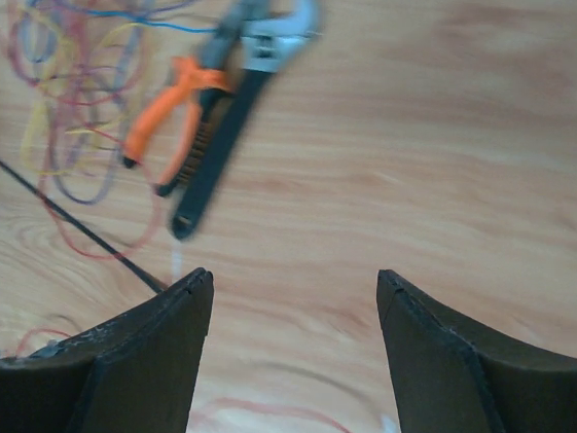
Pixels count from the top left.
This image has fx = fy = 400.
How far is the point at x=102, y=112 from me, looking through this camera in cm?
The depth is 32.8 centimeters.
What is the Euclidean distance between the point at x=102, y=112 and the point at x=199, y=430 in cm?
About 25.8 centimeters apart.
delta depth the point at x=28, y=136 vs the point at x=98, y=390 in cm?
About 28.8 centimeters further away.
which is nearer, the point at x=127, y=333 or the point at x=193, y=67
The point at x=127, y=333.
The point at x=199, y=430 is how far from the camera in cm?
Depth: 28.4 centimeters.
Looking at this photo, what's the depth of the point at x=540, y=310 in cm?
Approximately 21.9 centimeters.
